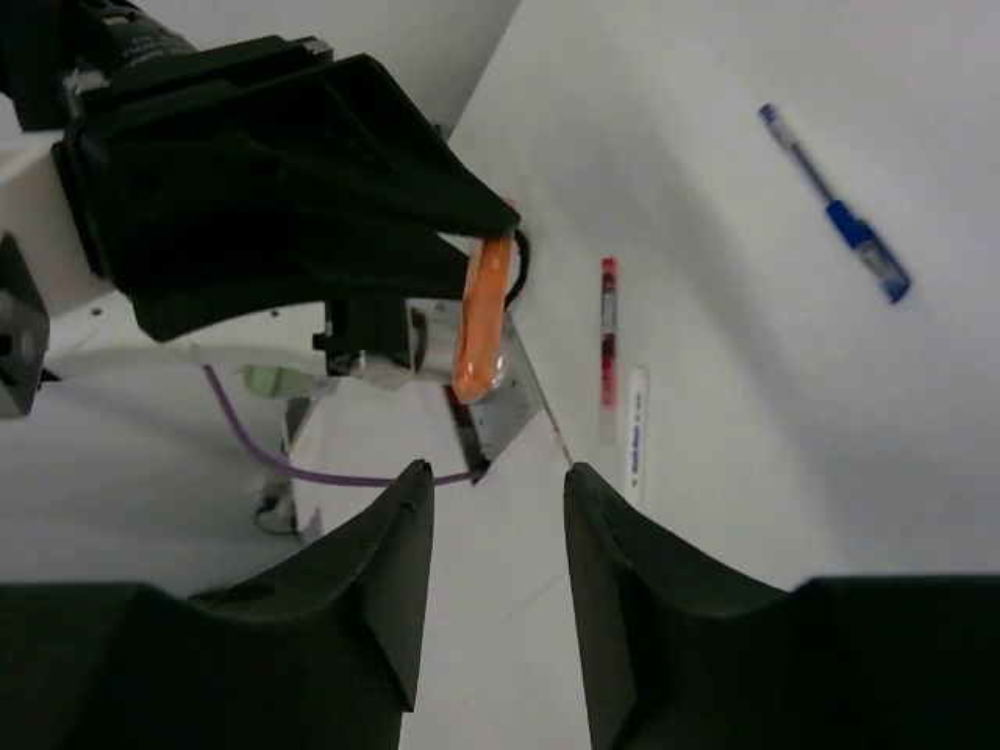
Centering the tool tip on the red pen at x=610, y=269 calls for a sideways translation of 8.0 cm right.
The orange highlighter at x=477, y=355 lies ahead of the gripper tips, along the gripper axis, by 4.4 cm.
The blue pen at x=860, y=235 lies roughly 26.2 cm from the fingertips.
